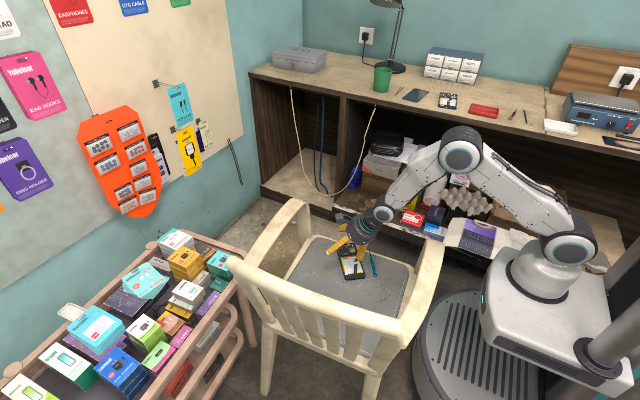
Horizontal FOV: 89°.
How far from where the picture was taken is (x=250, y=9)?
1548 millimetres

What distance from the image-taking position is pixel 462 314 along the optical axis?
48.36 inches

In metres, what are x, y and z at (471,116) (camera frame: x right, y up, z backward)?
(0.607, 0.334, -1.301)

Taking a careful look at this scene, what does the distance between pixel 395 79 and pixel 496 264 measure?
1.06 meters

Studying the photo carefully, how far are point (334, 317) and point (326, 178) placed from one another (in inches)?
62.96

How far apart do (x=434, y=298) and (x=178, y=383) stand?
3.753ft

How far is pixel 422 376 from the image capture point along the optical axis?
43.89 inches

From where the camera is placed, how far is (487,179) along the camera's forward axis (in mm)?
738

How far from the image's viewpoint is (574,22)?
141.1 cm

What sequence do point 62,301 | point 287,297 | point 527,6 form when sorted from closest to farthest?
point 287,297
point 62,301
point 527,6

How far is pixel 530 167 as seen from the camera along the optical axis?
1.81 meters

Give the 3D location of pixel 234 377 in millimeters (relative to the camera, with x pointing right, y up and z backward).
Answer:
(-335, -695, -1272)

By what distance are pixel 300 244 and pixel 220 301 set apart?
41.0cm

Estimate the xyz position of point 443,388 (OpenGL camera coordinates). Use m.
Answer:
(0.390, -0.596, -1.026)

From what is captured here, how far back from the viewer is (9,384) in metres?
0.81

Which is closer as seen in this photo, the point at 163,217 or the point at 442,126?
the point at 163,217

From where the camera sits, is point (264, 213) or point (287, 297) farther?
point (264, 213)

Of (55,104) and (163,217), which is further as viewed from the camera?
(163,217)

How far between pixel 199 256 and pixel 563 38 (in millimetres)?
1793

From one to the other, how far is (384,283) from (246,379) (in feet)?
2.20

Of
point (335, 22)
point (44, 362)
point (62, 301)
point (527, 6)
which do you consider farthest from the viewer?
point (335, 22)

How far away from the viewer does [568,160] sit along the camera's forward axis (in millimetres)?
1706

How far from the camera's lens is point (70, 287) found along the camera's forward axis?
1.17 metres
